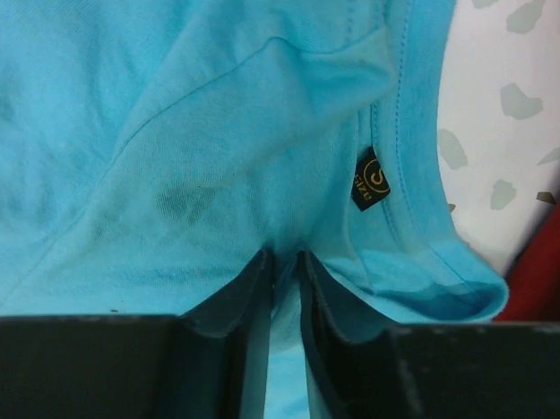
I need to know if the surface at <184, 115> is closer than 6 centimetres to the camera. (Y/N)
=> N
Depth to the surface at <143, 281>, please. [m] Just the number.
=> 0.149
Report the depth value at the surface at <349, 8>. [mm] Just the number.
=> 107
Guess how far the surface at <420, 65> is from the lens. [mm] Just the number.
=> 115
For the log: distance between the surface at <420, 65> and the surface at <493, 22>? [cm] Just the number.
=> 2.6
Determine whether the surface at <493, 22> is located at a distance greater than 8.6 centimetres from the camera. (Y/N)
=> Y
